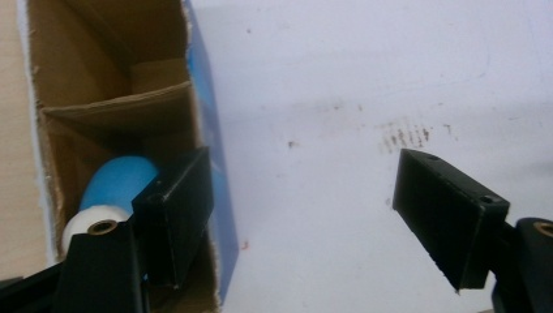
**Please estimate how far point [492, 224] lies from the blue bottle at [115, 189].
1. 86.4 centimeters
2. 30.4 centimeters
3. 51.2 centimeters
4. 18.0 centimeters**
4. 18.0 centimeters

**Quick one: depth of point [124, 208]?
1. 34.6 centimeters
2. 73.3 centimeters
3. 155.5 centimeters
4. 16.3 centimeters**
4. 16.3 centimeters

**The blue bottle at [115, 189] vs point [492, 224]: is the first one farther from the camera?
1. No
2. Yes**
2. Yes

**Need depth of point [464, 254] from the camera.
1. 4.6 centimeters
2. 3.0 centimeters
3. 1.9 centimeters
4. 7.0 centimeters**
4. 7.0 centimeters

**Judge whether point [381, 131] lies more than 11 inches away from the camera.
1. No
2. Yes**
2. Yes

